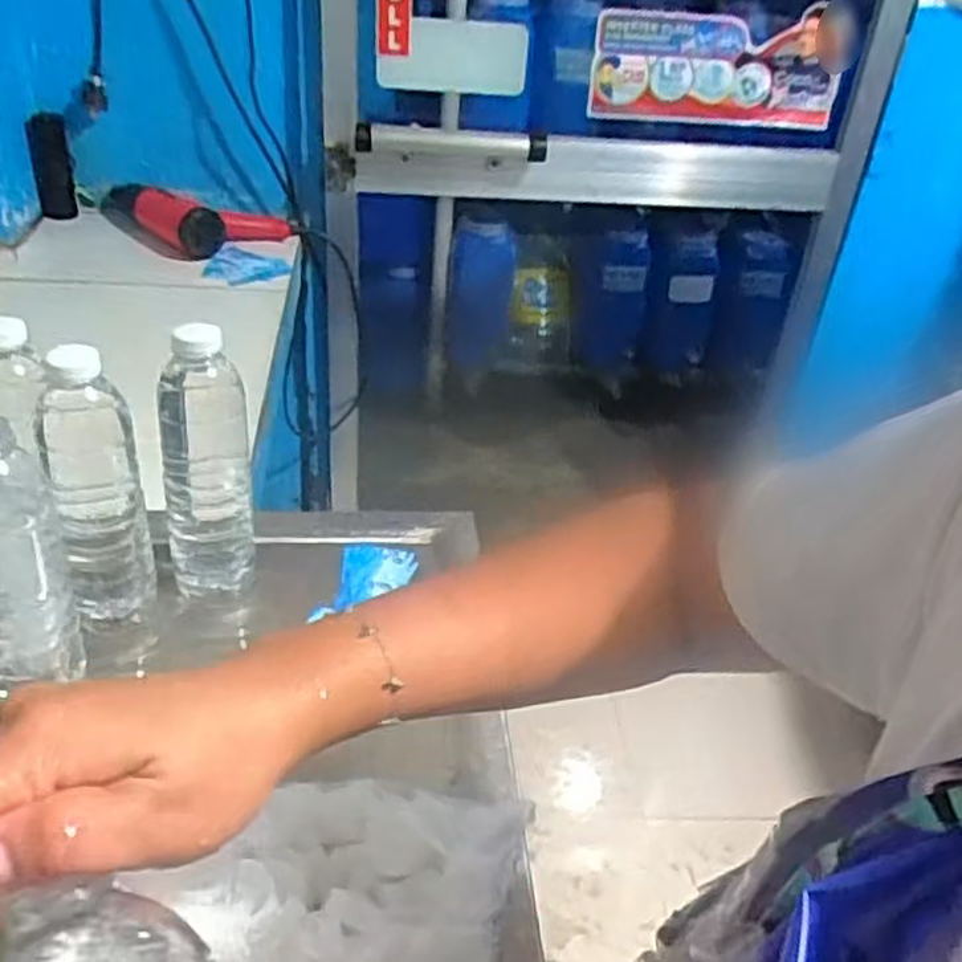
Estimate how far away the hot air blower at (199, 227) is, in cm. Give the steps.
Edges: (106, 194), (288, 238)
Physical span ~ 29.6 cm
Span in pixels = sqrt((288 - 106)**2 + (238 - 194)**2) = 187 px
Focal length ~ 900 px
Distance from the camera = focal length * physical span / span in pixels = 900 * 29.6 / 187 = 142.5 cm
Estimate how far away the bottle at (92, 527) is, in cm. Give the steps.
Edges: (69, 343), (123, 670)
Physical span ~ 22.1 cm
Span in pixels = sqrt((123 - 69)**2 + (670 - 343)**2) = 331 px
Distance from the camera = focal length * physical span / span in pixels = 900 * 22.1 / 331 = 60.1 cm
